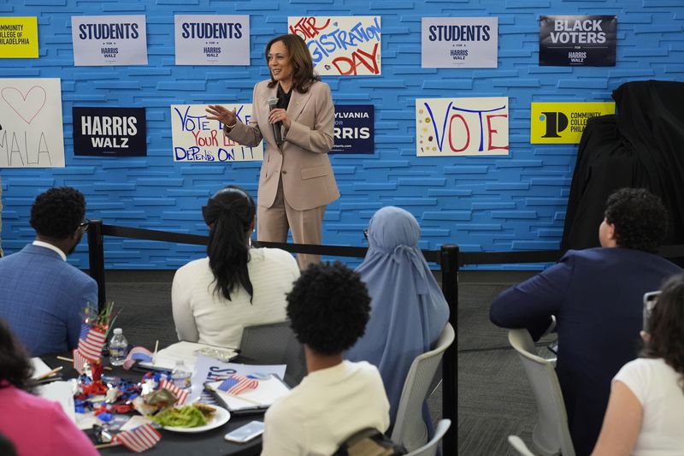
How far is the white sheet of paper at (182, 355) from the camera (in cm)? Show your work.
Edges: (138, 364), (237, 353)
True span ≈ 32.1 cm
Apparent span = sqrt((237 - 138)^2 + (364 - 353)^2) = 100 px
Focal length ≈ 830 px
Distance from the camera = focal length * true span / apparent span = 830 * 32.1 / 100 = 266.4 cm
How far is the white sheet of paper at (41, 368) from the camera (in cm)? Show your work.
Edges: (35, 357), (35, 378)
True span ≈ 6.6 cm
Apparent span = 378 - 357 = 21 px
Distance from the camera = focal length * true span / apparent span = 830 * 6.6 / 21 = 260.9 cm
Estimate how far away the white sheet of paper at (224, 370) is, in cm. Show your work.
Edges: (192, 372), (282, 379)
True span ≈ 27.7 cm
Apparent span = sqrt((282 - 192)^2 + (379 - 372)^2) = 90 px
Distance from the camera = focal length * true span / apparent span = 830 * 27.7 / 90 = 255.5 cm
